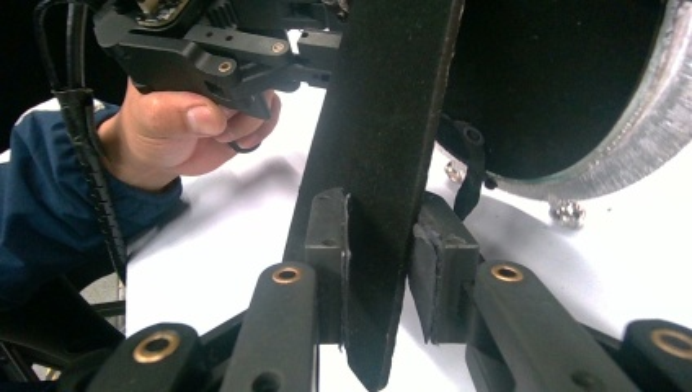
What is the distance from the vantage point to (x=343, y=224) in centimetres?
7.7

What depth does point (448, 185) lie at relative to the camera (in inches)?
7.49

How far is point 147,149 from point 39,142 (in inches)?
3.99

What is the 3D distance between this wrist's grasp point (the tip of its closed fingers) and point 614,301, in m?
0.091

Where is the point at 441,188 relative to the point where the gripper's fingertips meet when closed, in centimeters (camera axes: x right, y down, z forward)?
(4.3, -1.0, 7.8)

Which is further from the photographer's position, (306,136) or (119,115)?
(306,136)

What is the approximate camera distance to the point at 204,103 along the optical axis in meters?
0.161

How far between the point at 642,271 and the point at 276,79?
6.15 inches

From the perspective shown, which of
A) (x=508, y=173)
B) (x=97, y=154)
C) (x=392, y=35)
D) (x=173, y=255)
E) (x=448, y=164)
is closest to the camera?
(x=392, y=35)

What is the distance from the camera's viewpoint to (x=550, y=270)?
13.9cm

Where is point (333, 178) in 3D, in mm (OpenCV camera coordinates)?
(-3, -5, 104)

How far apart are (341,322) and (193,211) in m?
0.247

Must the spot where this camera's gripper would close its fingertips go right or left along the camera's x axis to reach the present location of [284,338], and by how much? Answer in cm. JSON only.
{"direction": "left", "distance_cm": 1.7}

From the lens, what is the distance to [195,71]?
0.486 feet

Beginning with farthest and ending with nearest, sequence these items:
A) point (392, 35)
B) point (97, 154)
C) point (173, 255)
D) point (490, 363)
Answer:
point (173, 255)
point (97, 154)
point (392, 35)
point (490, 363)

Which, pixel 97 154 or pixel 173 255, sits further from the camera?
pixel 173 255

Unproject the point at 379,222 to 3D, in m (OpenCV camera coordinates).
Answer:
(0.008, 0.007, 0.086)

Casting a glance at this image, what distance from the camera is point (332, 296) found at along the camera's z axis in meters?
0.070

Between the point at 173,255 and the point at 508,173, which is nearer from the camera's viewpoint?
the point at 508,173

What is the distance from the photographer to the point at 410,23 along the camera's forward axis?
0.082 metres

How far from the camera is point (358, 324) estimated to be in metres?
0.090

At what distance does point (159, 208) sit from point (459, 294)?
0.854 feet

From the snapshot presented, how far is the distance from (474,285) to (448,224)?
0.044ft

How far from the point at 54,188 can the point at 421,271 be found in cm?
27.5

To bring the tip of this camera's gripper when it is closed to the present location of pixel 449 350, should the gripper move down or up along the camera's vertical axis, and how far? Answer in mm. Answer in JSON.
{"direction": "down", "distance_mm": 53}

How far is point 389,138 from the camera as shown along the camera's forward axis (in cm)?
8.5

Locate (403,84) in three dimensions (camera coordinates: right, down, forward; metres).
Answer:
(0.013, -0.026, 0.082)
